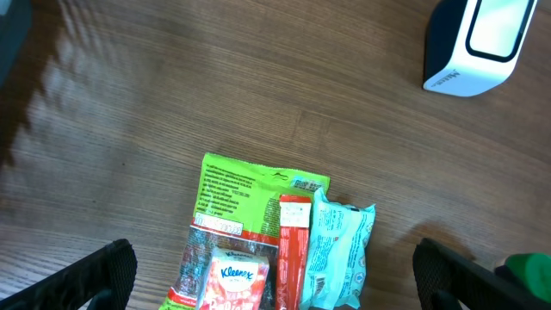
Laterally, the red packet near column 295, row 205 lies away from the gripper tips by 2.1 cm to the right.
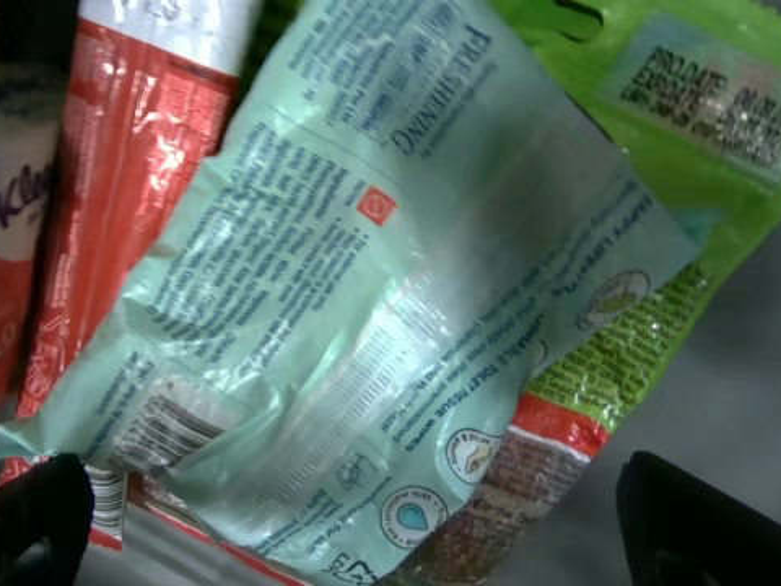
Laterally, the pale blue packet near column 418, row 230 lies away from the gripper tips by 1.1 cm to the right.
